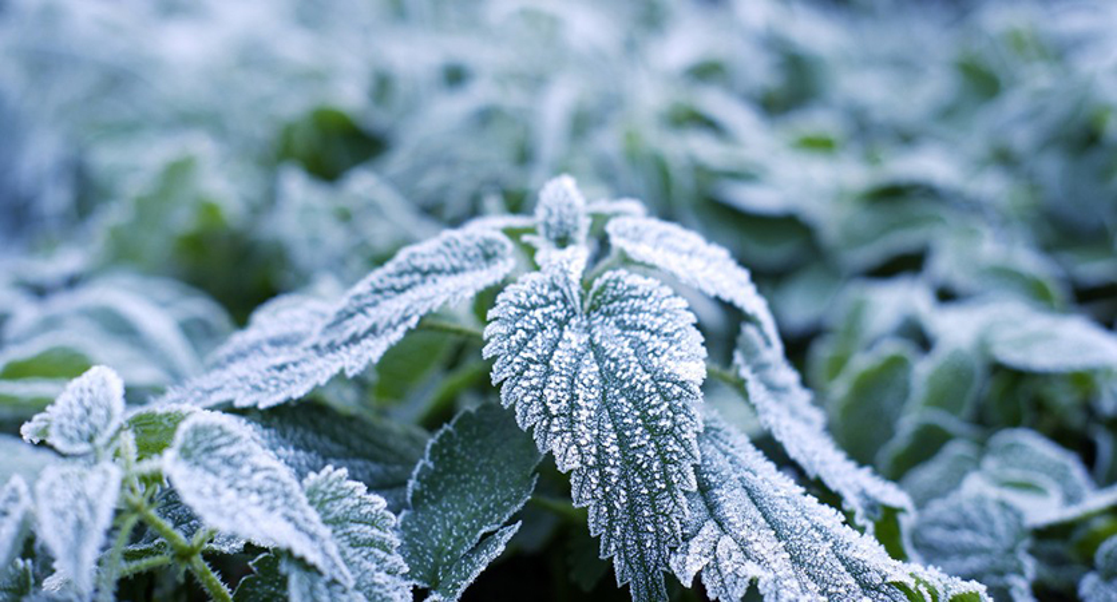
What's the camera's distance to the pointed leaf at (808,428)?
A) 2.7 centimeters
B) 11.2 centimeters
C) 5.5 centimeters
D) 23.1 centimeters
Answer:
D
